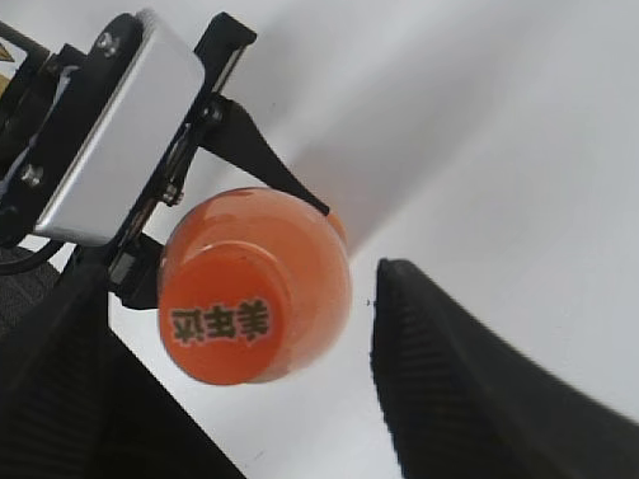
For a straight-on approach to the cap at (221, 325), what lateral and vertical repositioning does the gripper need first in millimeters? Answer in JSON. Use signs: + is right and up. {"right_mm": -5, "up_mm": -11}
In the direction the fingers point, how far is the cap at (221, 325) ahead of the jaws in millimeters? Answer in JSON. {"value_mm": 10}
